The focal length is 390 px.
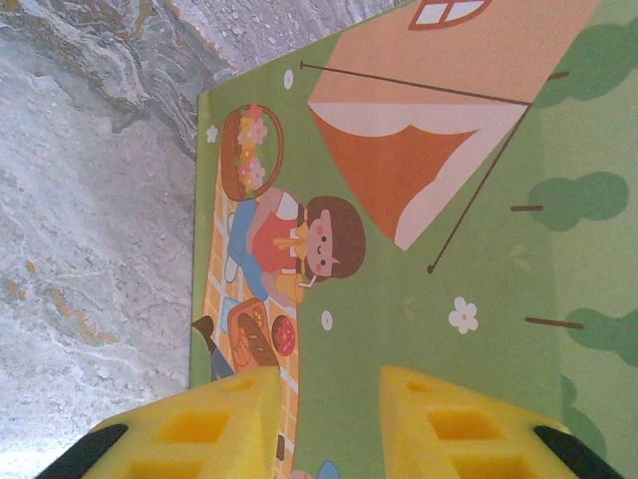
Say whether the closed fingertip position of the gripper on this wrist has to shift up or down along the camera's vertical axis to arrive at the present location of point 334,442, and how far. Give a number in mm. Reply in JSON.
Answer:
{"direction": "down", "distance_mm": 34}

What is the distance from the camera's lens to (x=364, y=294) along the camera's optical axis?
124mm

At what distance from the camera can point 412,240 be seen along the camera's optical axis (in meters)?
0.112

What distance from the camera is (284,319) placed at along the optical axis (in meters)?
0.149

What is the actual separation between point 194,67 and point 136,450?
178mm

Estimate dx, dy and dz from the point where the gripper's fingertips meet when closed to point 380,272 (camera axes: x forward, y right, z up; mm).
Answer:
(27, 16, 25)

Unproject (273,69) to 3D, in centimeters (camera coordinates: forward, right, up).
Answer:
(15.5, -2.0, 6.8)

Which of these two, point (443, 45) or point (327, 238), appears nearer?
point (443, 45)

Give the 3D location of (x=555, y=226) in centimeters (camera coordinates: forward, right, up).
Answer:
(8.8, 5.2, 0.3)

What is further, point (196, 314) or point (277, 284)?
point (196, 314)

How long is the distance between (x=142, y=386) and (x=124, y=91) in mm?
130

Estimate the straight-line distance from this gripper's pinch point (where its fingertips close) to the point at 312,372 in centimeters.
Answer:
4.7

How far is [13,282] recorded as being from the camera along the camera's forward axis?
14.1 cm

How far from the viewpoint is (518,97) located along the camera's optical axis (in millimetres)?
94

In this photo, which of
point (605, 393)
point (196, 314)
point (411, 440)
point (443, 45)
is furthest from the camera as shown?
point (196, 314)

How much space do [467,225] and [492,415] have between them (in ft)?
0.161

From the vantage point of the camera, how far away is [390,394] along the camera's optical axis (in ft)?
0.252

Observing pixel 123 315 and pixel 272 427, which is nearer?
pixel 272 427

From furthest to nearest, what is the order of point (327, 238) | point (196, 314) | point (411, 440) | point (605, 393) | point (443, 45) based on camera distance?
point (196, 314) → point (327, 238) → point (443, 45) → point (605, 393) → point (411, 440)

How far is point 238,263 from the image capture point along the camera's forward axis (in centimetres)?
16.9

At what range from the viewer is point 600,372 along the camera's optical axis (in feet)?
0.267

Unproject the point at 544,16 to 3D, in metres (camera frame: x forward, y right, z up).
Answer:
(0.090, 0.051, 0.052)

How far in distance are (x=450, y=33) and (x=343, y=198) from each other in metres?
0.057

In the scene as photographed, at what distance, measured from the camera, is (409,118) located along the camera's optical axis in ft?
0.376

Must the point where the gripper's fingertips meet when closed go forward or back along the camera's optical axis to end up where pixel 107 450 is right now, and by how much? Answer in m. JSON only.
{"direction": "back", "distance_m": 0.036}

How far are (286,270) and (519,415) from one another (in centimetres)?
9.8

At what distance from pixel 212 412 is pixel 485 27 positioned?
0.110m
